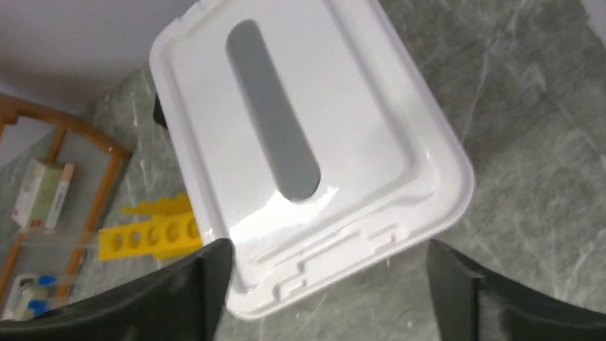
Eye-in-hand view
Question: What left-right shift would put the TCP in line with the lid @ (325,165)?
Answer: left by 8 millimeters

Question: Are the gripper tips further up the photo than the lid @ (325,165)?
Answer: no

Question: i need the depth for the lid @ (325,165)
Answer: roughly 263 millimeters

